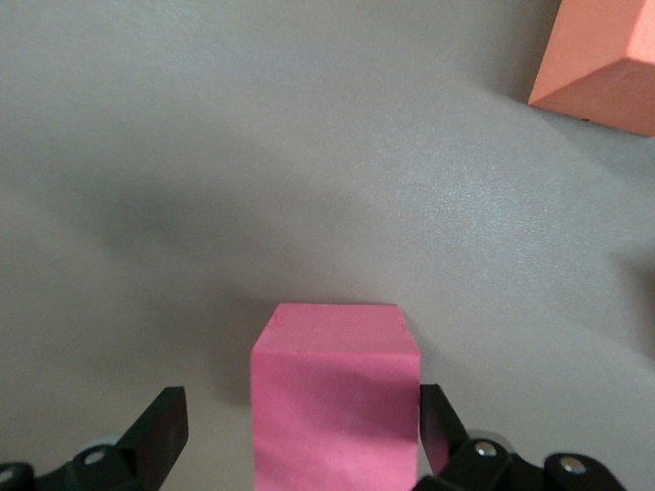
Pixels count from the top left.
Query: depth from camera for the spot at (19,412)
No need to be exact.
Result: The spot at (19,412) sits about 21cm away.
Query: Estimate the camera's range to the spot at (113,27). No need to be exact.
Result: About 18cm from the camera.
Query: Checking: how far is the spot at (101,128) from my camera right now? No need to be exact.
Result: Estimated at 19cm.
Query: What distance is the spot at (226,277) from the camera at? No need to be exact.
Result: 19cm.
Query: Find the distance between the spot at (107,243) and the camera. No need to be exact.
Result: Its depth is about 19cm.
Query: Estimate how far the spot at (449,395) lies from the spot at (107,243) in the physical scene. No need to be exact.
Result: About 19cm apart.
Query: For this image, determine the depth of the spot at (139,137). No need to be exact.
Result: Maybe 19cm.
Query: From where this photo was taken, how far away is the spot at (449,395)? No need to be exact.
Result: 20cm or so.
